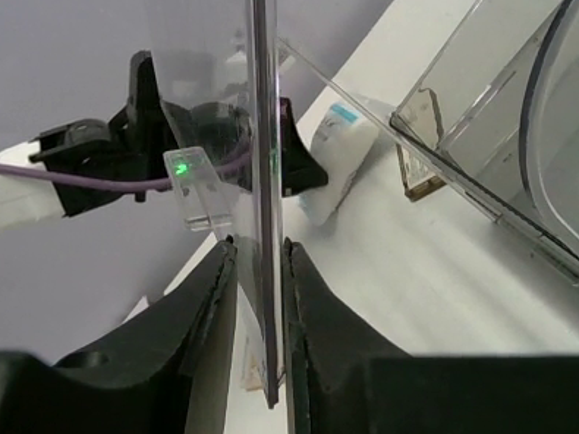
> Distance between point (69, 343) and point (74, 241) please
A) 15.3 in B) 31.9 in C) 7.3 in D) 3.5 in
C
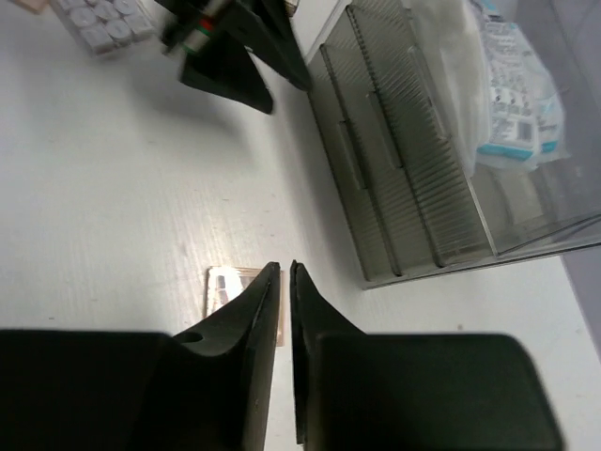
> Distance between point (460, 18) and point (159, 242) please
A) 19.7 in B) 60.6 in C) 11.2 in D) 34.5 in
C
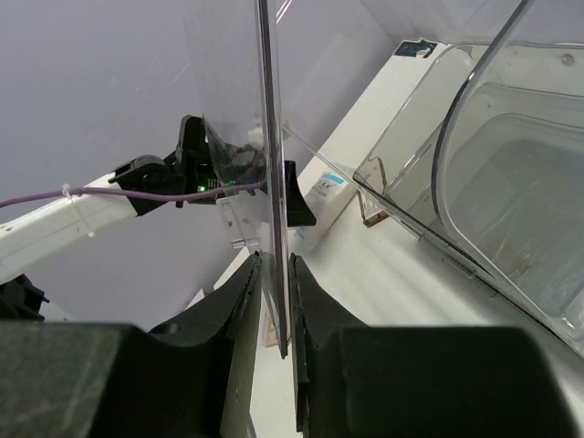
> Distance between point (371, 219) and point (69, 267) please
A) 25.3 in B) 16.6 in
A
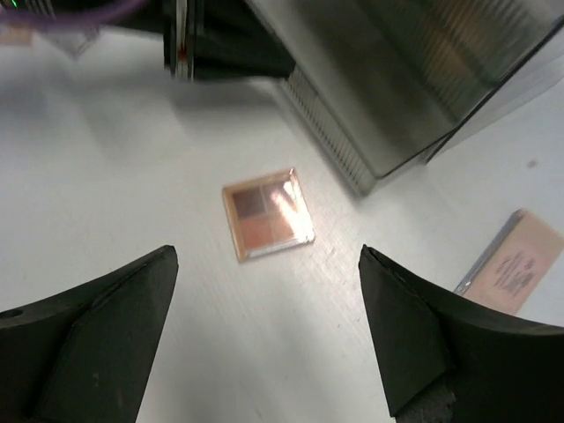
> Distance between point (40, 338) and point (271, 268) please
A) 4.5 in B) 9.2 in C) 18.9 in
B
